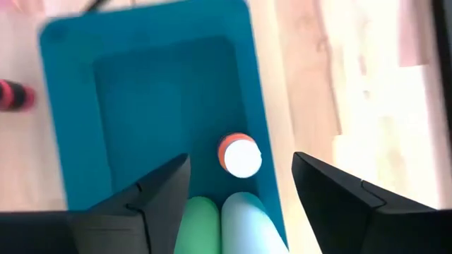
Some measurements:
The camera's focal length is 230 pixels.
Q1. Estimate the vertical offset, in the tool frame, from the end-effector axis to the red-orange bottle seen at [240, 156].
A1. Down by 2 centimeters.

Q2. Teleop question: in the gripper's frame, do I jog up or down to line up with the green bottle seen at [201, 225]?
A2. In the tool frame, the vertical direction toward the green bottle seen at [201, 225] is down.

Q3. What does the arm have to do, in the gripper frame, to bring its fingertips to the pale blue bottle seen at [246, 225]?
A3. Right by 1 centimeter / down by 8 centimeters / forward by 4 centimeters.

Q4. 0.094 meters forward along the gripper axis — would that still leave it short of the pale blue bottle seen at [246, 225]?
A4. No.

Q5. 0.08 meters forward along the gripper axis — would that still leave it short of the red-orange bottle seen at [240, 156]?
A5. No.

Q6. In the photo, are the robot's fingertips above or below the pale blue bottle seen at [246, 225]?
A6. The robot's fingertips appear above the pale blue bottle seen at [246, 225] in the photo.

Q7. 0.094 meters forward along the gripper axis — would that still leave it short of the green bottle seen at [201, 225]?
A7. No.

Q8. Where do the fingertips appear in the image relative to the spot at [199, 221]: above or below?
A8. In the image, the fingertips are above the spot at [199, 221].

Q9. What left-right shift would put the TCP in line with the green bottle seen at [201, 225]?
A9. Left by 3 centimeters.

